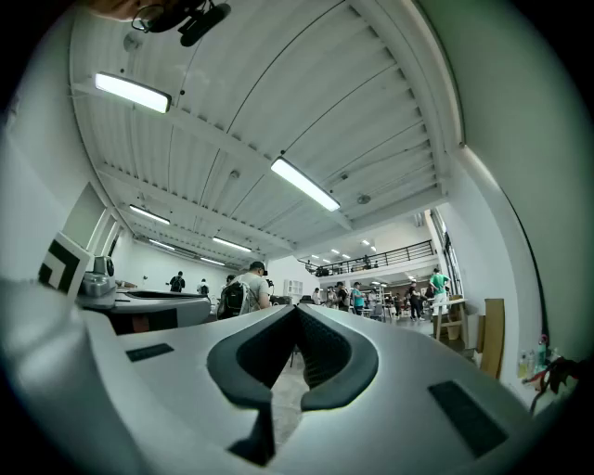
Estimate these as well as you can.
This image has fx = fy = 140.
What distance separates the point at column 285, row 106 from the camera? A rough figure will do. approx. 4ft
depth from camera for the point at column 206, row 231
A rough figure will do. approx. 12ft
What distance is the point at column 309, row 221 from the camera at? A rough figure will do. approx. 10ft
From this vantage point, how far off is the point at column 291, row 213? A rough figure will do. approx. 9ft
Which is the closer of the two, the point at column 343, row 129 or the point at column 262, row 193? the point at column 343, row 129
What is the depth value of the point at column 219, row 181? A rough figure will do. approx. 7ft
Find the distance between the point at column 343, row 129 and the point at column 291, row 213. A rough figure will do. approx. 6ft
Say how far the point at column 309, row 221 is from the point at column 262, row 193. A rough figure will do. approx. 4ft
